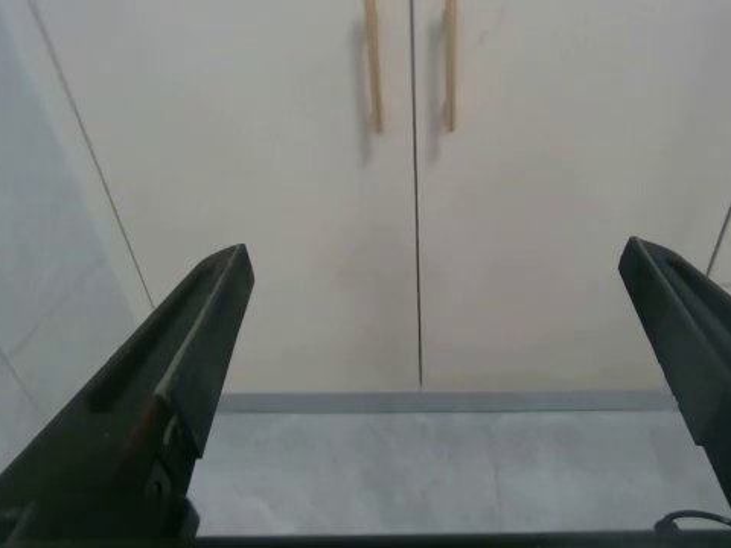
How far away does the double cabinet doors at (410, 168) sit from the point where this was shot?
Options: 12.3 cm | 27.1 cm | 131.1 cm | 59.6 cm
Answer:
59.6 cm
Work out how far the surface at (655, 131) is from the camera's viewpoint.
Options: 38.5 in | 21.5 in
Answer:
21.5 in
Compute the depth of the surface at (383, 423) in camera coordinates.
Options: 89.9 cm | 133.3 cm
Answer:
89.9 cm
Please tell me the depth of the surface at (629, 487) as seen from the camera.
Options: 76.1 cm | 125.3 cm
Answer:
76.1 cm
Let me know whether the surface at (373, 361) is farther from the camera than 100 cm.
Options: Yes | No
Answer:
No
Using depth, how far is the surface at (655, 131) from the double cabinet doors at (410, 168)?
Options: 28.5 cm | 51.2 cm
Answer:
28.5 cm
